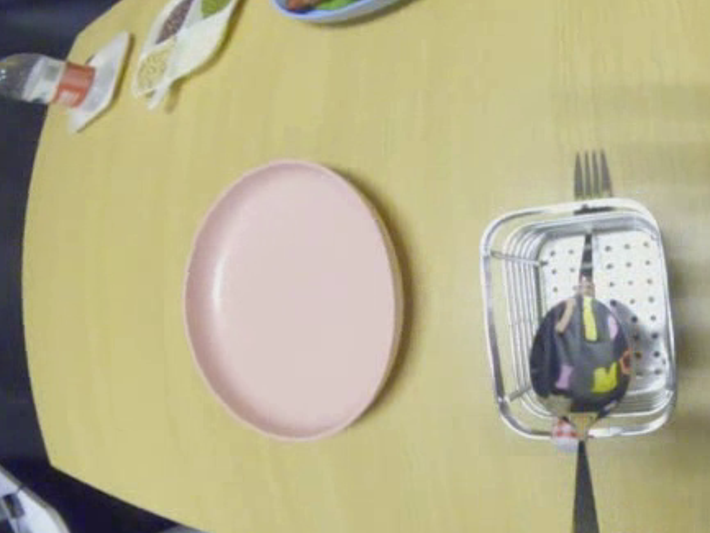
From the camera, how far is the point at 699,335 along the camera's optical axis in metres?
0.24

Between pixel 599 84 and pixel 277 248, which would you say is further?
pixel 277 248

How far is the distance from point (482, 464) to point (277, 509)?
0.673 feet

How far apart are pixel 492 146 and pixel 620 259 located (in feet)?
0.40

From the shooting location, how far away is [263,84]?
0.45 metres

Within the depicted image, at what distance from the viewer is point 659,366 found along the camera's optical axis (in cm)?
24.2

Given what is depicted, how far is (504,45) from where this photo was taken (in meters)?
0.33

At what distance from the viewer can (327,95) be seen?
1.342 feet

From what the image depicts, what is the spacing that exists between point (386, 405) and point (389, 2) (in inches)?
13.41

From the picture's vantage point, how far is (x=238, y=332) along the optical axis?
42.2 centimetres

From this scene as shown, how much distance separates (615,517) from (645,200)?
22.1cm

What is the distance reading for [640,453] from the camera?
0.816 feet

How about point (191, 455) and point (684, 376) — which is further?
point (191, 455)

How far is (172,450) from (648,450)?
0.45 meters

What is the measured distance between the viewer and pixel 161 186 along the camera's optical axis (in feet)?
1.69

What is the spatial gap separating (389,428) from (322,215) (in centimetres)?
17.4

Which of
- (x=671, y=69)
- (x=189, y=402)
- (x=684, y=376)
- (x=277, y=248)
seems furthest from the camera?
(x=189, y=402)

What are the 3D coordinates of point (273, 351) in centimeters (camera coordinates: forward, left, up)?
(40.3, 6.7, -7.1)

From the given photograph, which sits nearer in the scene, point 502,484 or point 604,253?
point 604,253

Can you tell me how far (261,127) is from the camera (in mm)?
444

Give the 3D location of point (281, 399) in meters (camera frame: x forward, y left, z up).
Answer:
(0.393, 0.062, -0.110)

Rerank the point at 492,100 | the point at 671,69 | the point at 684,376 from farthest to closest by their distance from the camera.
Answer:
the point at 492,100
the point at 671,69
the point at 684,376

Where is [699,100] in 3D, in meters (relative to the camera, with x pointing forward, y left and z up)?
(0.257, -0.194, 0.124)
